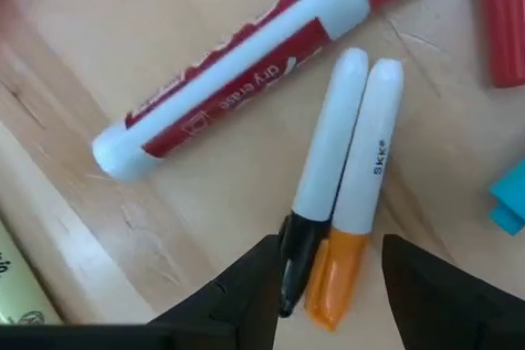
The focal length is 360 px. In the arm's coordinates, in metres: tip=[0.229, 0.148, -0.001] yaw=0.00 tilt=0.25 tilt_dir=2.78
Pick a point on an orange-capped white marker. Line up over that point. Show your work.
Orange-capped white marker: pixel (338, 258)
Going straight down, the gripper lands at: (331, 245)
Error right in the picture ≈ 0.002 m
Error up in the picture ≈ -0.003 m
Picture right, in the arm's axes = (cos(yaw), sin(yaw)) = (cos(0.00), sin(0.00)) = (1.000, 0.000)
Picture up, in the arm's axes = (-sin(yaw), cos(yaw)) = (0.000, 1.000)
Move = error right × picture right + error up × picture up = 0.002 × (1.000, 0.000) + (-0.003) × (0.000, 1.000) = (0.002, -0.003) m
New position = tip + move = (0.229, 0.148) + (0.002, -0.003) = (0.231, 0.145) m
Length of the move = √(0.002² + (-0.003)²) = 0.004 m
Lined up before moving (within 0.02 m)? 0.004 < 0.02, so yes
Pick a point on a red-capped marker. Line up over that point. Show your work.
Red-capped marker: pixel (503, 24)
Going straight down, the gripper lands at: (331, 245)
Error right in the picture ≈ 0.041 m
Error up in the picture ≈ 0.063 m
Picture right, in the arm's axes = (cos(yaw), sin(yaw)) = (cos(0.00), sin(0.00)) = (1.000, 0.000)
Picture up, in the arm's axes = (-sin(yaw), cos(yaw)) = (0.000, 1.000)
Move = error right × picture right + error up × picture up = 0.041 × (1.000, 0.000) + 0.063 × (0.000, 1.000) = (0.041, 0.063) m
New position = tip + move = (0.229, 0.148) + (0.041, 0.063) = (0.270, 0.211) m
Length of the move = √(0.041² + 0.063²) = 0.075 m
Lined up before moving (within 0.02 m)? 0.075 ≥ 0.02, so no
